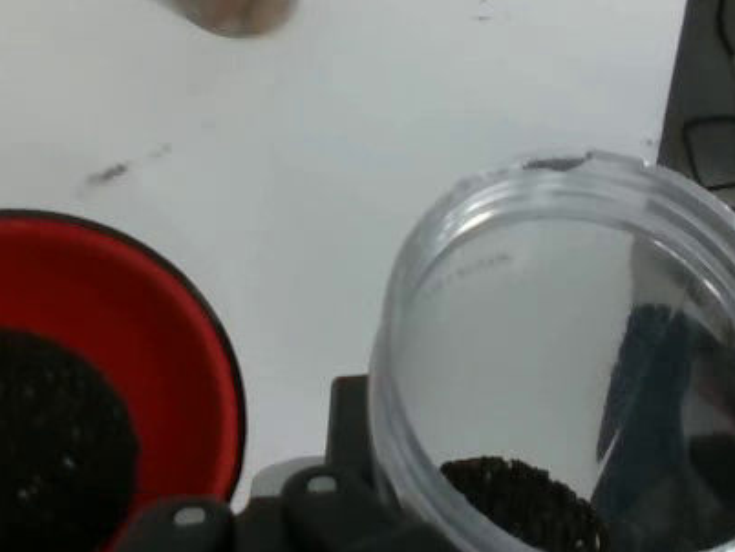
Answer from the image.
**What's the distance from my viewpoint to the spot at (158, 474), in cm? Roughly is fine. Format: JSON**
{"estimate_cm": 41}

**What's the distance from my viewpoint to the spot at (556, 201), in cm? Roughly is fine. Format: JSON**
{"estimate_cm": 20}

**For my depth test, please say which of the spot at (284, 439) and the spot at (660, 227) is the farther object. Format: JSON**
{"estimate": "spot at (284, 439)"}

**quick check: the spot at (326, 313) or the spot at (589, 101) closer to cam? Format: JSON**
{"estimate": "spot at (326, 313)"}

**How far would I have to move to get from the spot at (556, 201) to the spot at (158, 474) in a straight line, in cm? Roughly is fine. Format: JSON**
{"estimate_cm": 25}

